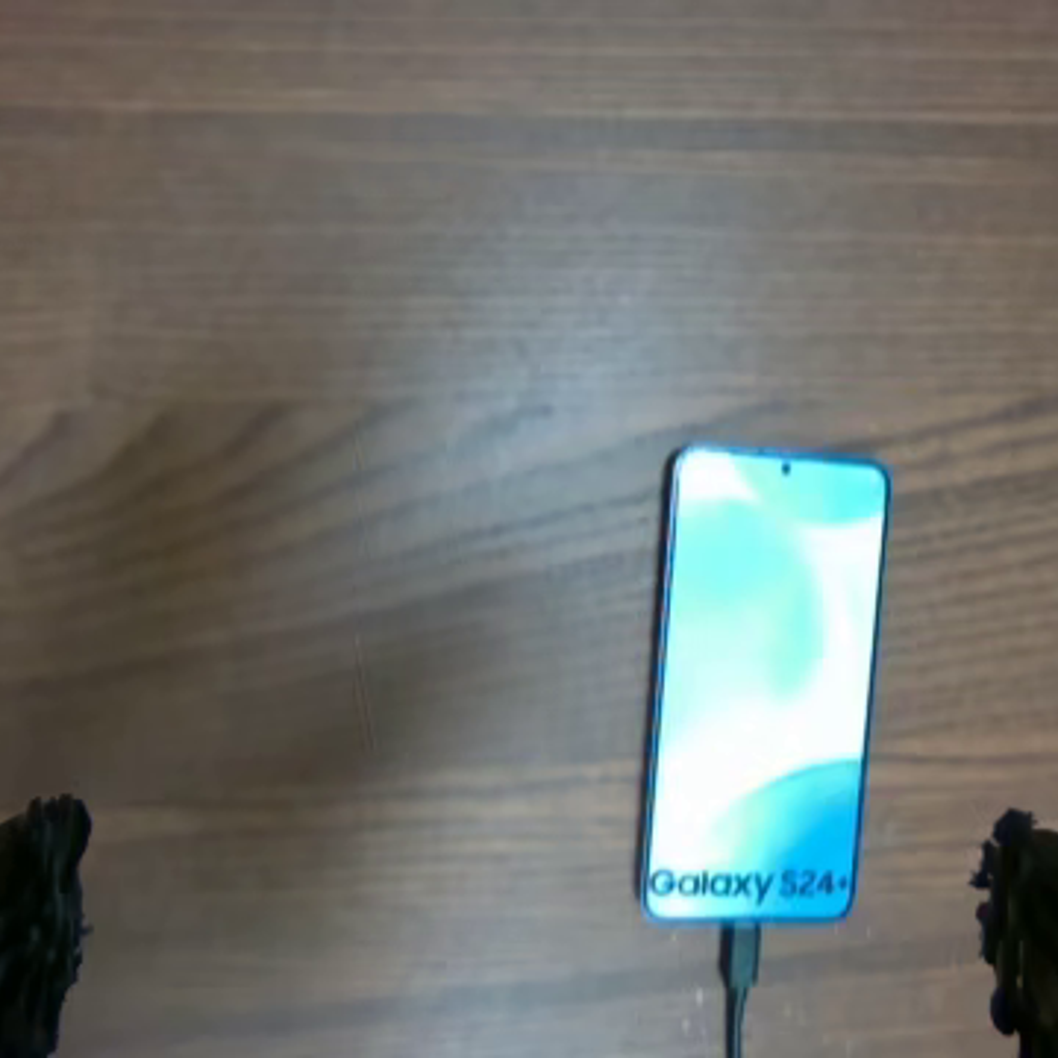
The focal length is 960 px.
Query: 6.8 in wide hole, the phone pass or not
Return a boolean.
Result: True
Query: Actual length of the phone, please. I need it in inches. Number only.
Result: 6.2
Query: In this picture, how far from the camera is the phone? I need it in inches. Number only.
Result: 12.3
